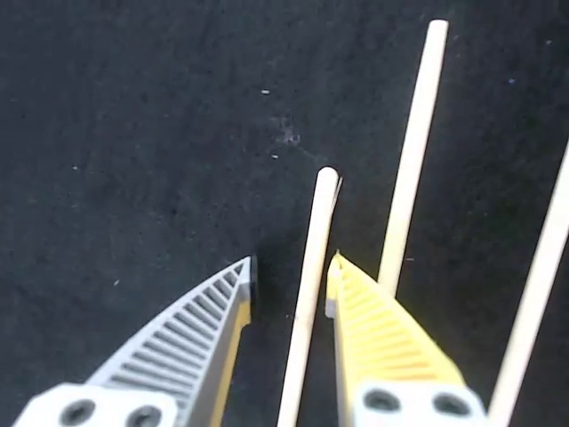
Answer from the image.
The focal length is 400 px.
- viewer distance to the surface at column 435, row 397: 0.08 m.
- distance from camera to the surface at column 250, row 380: 0.17 m.
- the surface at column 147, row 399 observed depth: 0.07 m.
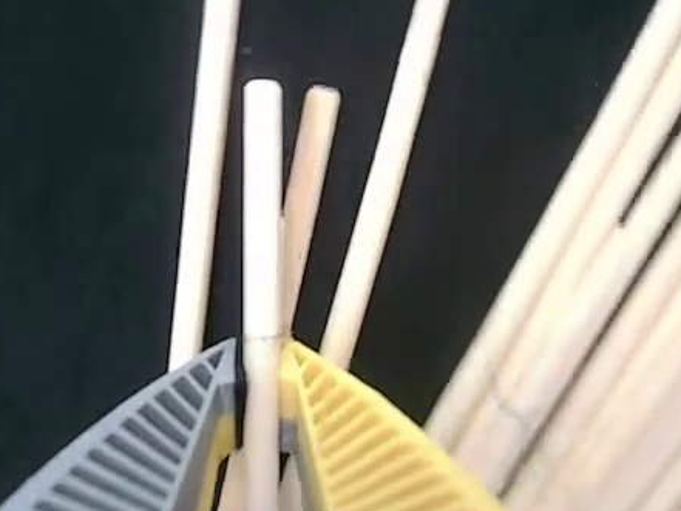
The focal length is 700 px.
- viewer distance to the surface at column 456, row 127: 0.13 m.
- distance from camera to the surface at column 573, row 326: 0.13 m.
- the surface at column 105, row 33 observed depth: 0.12 m.
